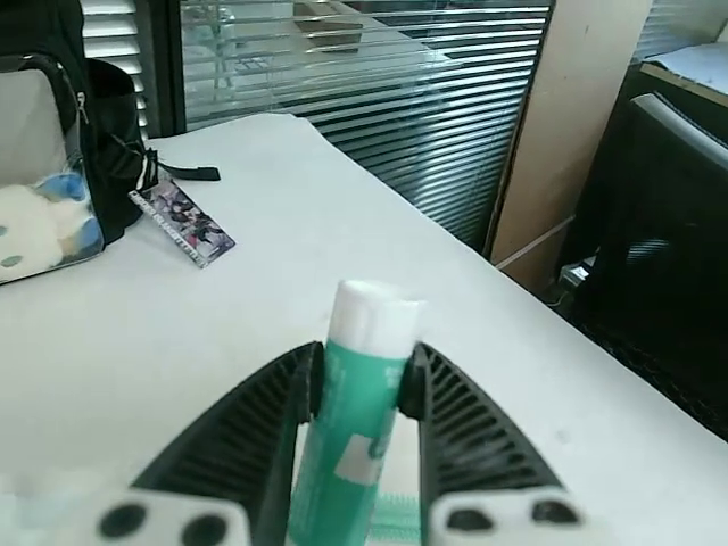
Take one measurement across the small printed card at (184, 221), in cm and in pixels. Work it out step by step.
Physical size ≈ 9.5 cm
Opposite edges: (151, 187), (218, 256)
Size in the image = sqrt((218 - 151)^2 + (256 - 187)^2) = 96 px
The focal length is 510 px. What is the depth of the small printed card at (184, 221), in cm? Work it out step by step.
Distance = focal length * physical size / size in the image = 510 * 9.5 / 96 = 50.5 cm
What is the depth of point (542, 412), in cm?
44.8
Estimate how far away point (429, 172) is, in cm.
115.6
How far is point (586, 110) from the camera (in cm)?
130.4
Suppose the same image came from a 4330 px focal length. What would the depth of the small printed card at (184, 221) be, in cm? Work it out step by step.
Distance = focal length * physical size / size in the image = 4330 * 9.5 / 96 = 428.5 cm
